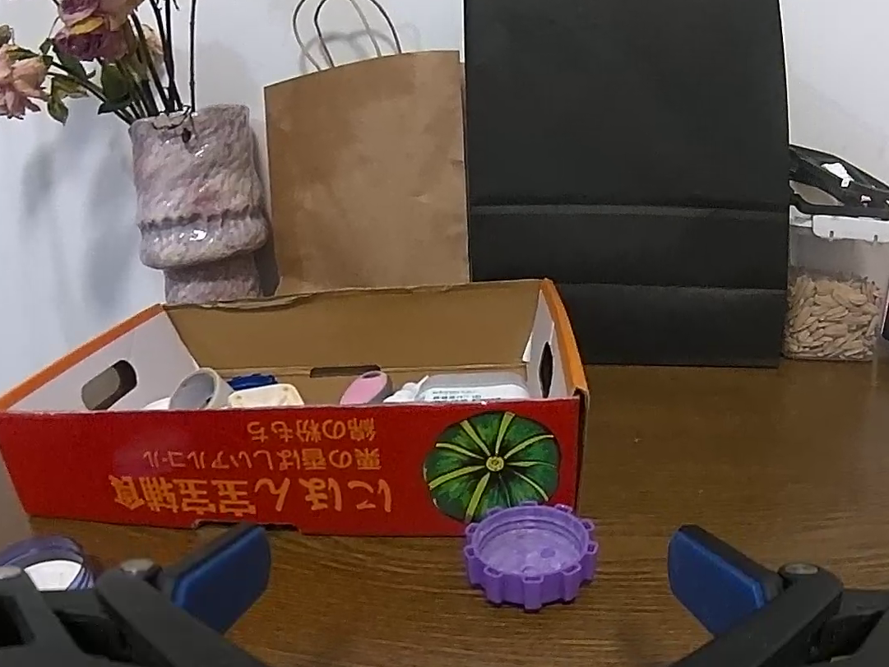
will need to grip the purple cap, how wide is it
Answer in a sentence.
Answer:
To grasp the purple cap, the gripper must open about 53 mm.
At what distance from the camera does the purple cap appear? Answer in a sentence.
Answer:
Relative to the camera, the purple cap sits at a depth of 238 mm.
